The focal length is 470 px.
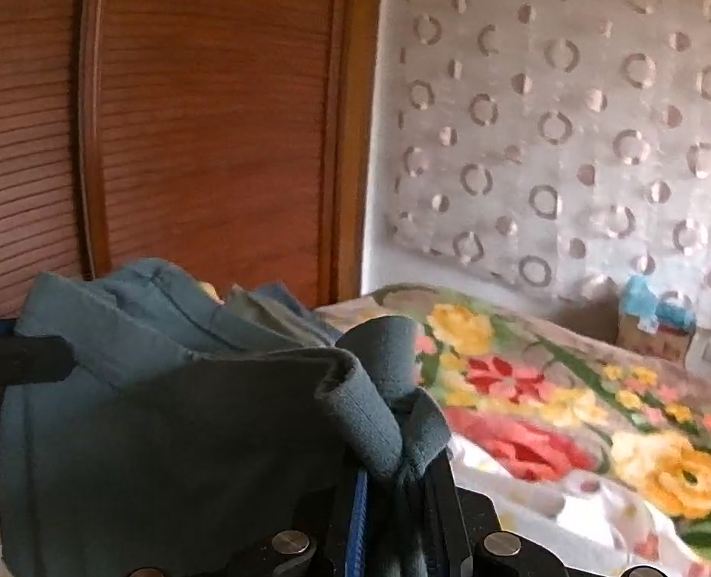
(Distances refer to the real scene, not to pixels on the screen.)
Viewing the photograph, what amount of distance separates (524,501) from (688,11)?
183.8cm

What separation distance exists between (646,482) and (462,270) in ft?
4.980

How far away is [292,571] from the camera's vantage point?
0.227 ft

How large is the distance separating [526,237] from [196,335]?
1946 mm

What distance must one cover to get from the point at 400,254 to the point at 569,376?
136.5 centimetres

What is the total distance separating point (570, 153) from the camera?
1.732 meters

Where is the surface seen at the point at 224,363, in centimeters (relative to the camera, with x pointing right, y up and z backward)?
(-4.7, -2.6, -16.2)

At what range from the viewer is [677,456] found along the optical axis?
81.0 cm

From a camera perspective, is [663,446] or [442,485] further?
[663,446]

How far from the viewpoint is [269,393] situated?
15.0 cm

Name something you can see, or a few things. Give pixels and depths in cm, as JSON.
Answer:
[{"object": "bed", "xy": [672, 434], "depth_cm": 88.0}]

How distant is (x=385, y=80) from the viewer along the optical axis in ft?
6.971

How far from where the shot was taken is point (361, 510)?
0.088 metres

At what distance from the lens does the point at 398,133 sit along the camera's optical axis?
217.7 cm

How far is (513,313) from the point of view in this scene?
1.406 metres

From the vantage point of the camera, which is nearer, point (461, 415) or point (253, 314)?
point (253, 314)

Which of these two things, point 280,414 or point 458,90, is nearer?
point 280,414

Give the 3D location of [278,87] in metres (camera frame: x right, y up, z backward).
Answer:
(-0.192, 0.488, -1.068)
